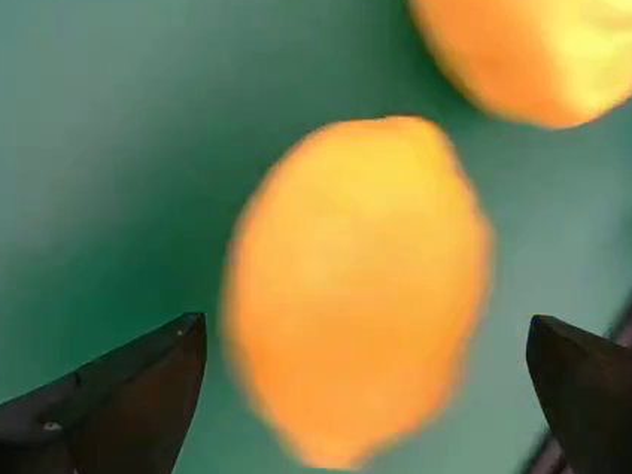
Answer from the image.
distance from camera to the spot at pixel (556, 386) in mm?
85mm.

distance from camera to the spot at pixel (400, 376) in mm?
109mm.

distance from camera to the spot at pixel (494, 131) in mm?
149mm.

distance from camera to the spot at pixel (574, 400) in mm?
80mm.

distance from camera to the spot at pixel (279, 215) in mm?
105mm.

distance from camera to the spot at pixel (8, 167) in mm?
113mm.

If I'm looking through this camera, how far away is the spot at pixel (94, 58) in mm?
115mm.

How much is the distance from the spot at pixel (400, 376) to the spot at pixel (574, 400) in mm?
38mm.

